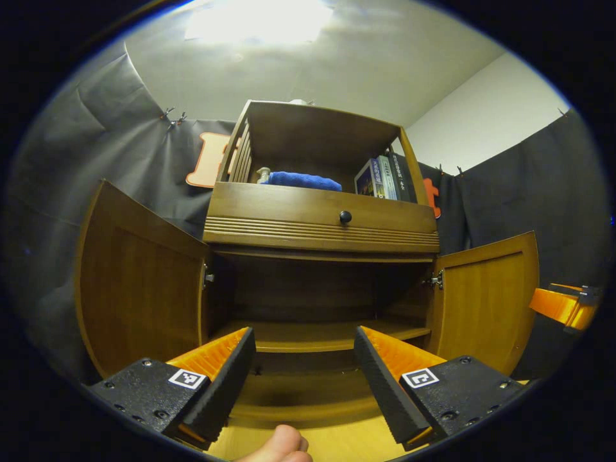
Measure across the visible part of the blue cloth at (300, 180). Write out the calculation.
Real size: about 16.7 cm
Edges: (269, 177), (339, 184)
Apparent size = sqrt((339 - 269)^2 + (184 - 177)^2) = 70 px
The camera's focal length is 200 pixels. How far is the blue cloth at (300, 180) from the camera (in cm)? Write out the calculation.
Depth = focal length * real size / apparent size = 200 * 16.7 / 70 = 47.7 cm
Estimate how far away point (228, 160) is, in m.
0.45
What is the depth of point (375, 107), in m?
1.66
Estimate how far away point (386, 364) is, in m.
0.09
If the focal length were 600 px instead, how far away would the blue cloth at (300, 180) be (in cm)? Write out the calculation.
Depth = focal length * real size / apparent size = 600 * 16.7 / 70 = 143.1 cm
